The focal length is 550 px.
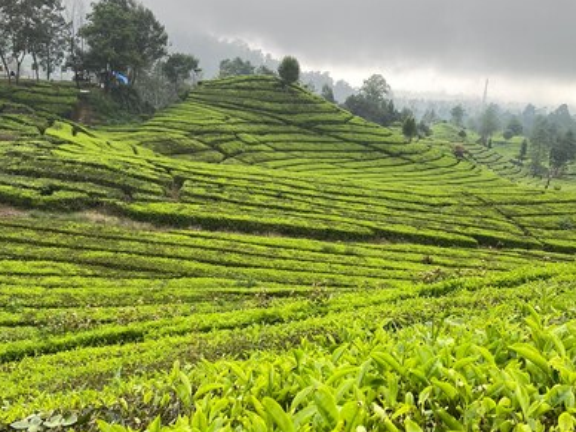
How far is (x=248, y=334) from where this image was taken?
12.3m

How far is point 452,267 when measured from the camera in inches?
1127

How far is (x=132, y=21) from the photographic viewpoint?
242 feet

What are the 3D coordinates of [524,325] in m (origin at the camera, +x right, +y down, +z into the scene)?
(2.18, 1.02, 5.17)

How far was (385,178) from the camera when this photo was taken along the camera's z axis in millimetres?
56843

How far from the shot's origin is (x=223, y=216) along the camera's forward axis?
31.8m

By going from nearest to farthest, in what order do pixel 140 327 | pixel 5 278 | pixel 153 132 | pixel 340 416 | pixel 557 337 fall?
pixel 340 416, pixel 557 337, pixel 140 327, pixel 5 278, pixel 153 132

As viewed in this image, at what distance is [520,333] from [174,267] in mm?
21179

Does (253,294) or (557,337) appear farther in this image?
(253,294)

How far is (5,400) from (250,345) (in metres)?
4.49

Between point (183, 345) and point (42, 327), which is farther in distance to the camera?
point (42, 327)

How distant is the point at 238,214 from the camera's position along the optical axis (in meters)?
32.7

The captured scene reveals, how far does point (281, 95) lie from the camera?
80.8 m

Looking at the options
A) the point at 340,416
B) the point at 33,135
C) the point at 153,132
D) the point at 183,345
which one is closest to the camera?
the point at 340,416

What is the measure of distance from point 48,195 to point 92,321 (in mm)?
16596

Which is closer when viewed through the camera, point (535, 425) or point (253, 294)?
point (535, 425)

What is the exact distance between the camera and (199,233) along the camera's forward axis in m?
29.8

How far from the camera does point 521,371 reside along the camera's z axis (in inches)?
127

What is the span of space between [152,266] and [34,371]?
12.0 m

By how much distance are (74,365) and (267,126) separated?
58329 millimetres

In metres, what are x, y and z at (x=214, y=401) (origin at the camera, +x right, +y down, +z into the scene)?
(-0.43, 1.08, 3.15)

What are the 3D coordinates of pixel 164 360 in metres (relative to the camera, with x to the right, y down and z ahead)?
(-2.57, 2.98, 11.19)

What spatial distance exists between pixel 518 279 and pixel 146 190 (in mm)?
24201
